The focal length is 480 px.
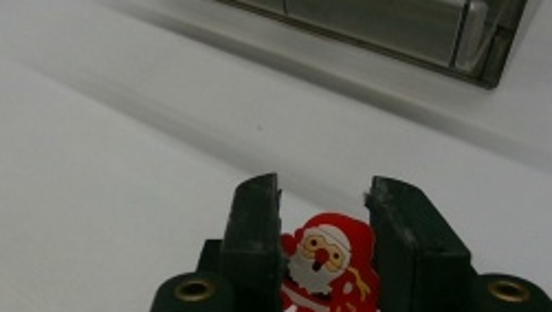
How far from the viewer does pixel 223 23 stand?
0.318 metres

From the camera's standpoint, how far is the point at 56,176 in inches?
9.97

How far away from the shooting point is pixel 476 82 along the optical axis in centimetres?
25.7

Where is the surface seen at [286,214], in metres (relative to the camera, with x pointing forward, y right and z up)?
(0.223, 0.005, -0.027)

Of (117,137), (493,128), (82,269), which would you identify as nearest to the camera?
(82,269)

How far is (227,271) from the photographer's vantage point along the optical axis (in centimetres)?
7.4

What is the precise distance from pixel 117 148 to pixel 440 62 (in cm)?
17.2

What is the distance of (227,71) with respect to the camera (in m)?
0.289

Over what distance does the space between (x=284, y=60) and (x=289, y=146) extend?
2.62 inches

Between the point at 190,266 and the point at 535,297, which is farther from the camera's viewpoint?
the point at 190,266

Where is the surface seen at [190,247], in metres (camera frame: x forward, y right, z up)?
(0.218, -0.039, -0.042)

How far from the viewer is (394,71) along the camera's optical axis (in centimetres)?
27.3

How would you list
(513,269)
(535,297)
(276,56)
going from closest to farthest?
(535,297) < (513,269) < (276,56)

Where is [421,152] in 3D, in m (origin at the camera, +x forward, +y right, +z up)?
(0.236, 0.072, 0.001)

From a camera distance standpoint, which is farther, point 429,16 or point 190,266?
point 190,266

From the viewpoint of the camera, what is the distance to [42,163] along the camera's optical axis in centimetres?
26.0

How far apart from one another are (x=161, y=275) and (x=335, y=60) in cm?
15.7

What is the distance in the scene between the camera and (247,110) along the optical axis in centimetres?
26.7

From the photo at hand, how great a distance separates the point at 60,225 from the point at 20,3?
8.27 inches

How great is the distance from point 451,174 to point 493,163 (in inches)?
0.84

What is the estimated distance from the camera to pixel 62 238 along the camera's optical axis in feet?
0.750
